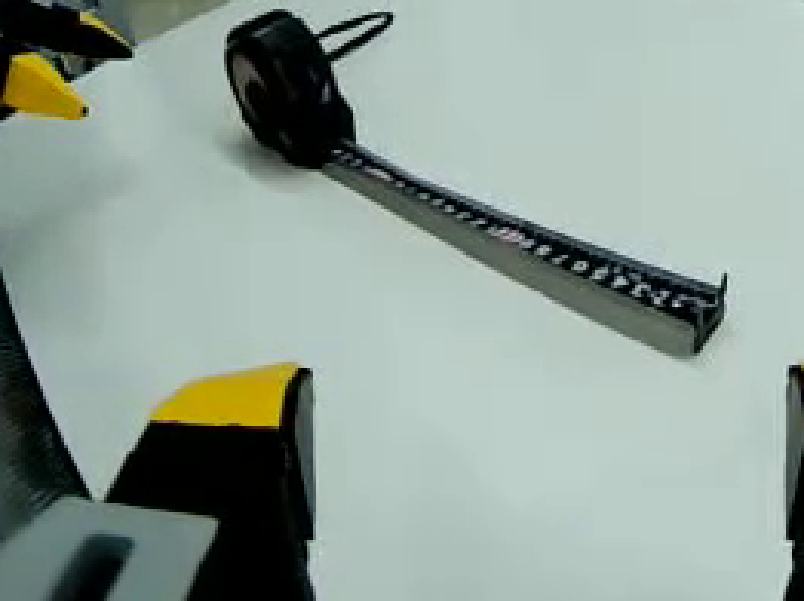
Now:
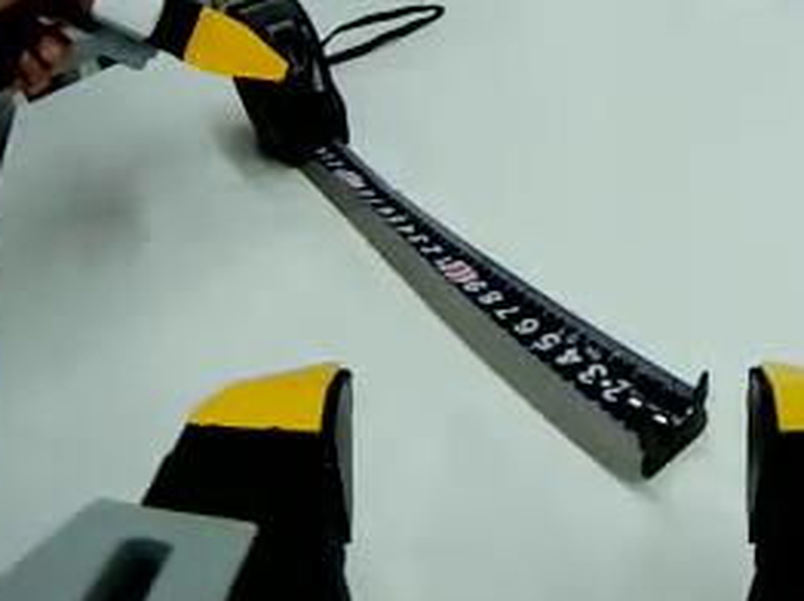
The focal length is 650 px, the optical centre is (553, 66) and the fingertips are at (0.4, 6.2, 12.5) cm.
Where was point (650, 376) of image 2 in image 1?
[683, 285]
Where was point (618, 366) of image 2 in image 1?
[657, 282]
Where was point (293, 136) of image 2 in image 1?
[305, 141]
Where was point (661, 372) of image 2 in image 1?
[690, 281]
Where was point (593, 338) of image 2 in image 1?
[633, 267]
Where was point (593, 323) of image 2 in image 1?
[629, 256]
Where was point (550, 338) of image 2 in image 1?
[601, 272]
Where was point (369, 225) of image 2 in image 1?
[408, 210]
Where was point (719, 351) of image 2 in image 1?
[718, 266]
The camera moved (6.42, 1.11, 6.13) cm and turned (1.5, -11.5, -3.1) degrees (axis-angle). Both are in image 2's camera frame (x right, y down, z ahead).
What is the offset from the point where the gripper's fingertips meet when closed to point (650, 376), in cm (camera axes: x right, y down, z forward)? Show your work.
Match in image 1: (683, 285)
Lens distortion: large, but it mostly cancels out here
With the camera's turn undone = (683, 285) rotated by (-1.5, 11.5, 3.1) degrees = (815, 329)
Disparity in x = 815 - 650 = 165 px
Pixels from centre = 815 - 553 = 262 px
Depth = (focal length * move right - pixels from centre * move ahead) / disparity = (650 * 6.42 - 262 * 6.13) / 165 = (4173 - 1606.06) / 165 = 2566.94 / 165 = 15.6 cm
Right of the camera: about 2.5 cm
Down from the camera: about 8.2 cm
Offset = (right, down, depth) - fingertips = (2.5, 8.2, 15.6) - (0.4, 6.2, 12.5) = (2.1, 2.0, 3.1) cm
Between the fingers? no
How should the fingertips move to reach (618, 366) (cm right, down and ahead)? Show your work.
Match in image 1: (657, 282)
Lens distortion: large, but it mostly cancels out here
With the camera's turn undone = (657, 282) rotated by (-1.5, 11.5, 3.1) degrees = (785, 323)
Disparity in x = 785 - 618 = 167 px
Pixels from centre = 785 - 553 = 232 px
Depth = (focal length * move right - pixels from centre * move ahead) / disparity = (650 * 6.42 - 232 * 6.13) / 167 = (4173 - 1422.16) / 167 = 2750.84 / 167 = 16.5 cm
Right of the camera: about 1.8 cm
Down from the camera: about 8.3 cm
Offset = (right, down, depth) - fingertips = (1.8, 8.3, 16.5) - (0.4, 6.2, 12.5) = (1.4, 2.1, 4.0) cm
Between the fingers? no
